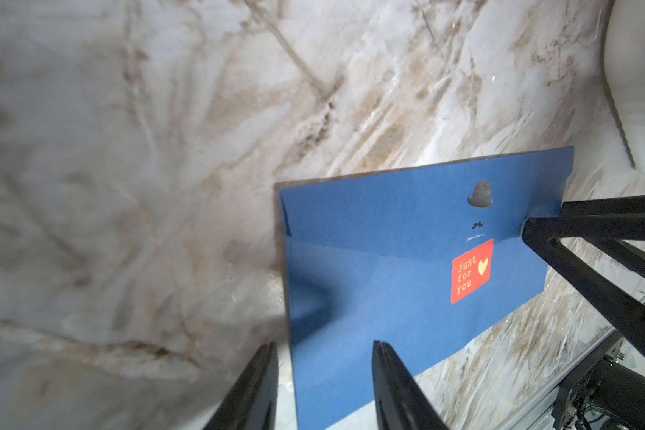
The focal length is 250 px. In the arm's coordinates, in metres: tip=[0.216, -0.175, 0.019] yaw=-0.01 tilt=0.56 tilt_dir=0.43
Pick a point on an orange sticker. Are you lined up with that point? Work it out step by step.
Orange sticker: pixel (472, 265)
Going straight down, the gripper lands at: (315, 339)
Error right in the image ≈ 0.100 m
Error up in the image ≈ 0.008 m
Image right, in the arm's axes = (cos(yaw), sin(yaw)) = (cos(-0.01), sin(-0.01)) = (1.000, -0.010)
Image up, in the arm's axes = (-sin(yaw), cos(yaw)) = (0.010, 1.000)
Move = error right * image right + error up * image up = 0.100 * (1.000, -0.010) + 0.008 * (0.010, 1.000) = (0.100, 0.007) m
New position = tip + move = (0.216, -0.175) + (0.100, 0.007) = (0.316, -0.168) m
Distance to move = sqrt(0.100^2 + 0.007^2) = 0.100 m
Lined up (within 0.02 m)? 0.100 >= 0.02, so no
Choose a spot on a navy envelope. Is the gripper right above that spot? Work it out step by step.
Navy envelope: pixel (379, 232)
Going straight down, the gripper lands at: (315, 339)
Error right in the image ≈ 0.030 m
Error up in the image ≈ 0.037 m
Image right, in the arm's axes = (cos(yaw), sin(yaw)) = (cos(-0.01), sin(-0.01)) = (1.000, -0.010)
Image up, in the arm's axes = (-sin(yaw), cos(yaw)) = (0.010, 1.000)
Move = error right * image right + error up * image up = 0.030 * (1.000, -0.010) + 0.037 * (0.010, 1.000) = (0.030, 0.037) m
New position = tip + move = (0.216, -0.175) + (0.030, 0.037) = (0.246, -0.138) m
Distance to move = sqrt(0.030^2 + 0.037^2) = 0.048 m
Lined up (within 0.02 m)? 0.048 >= 0.02, so no
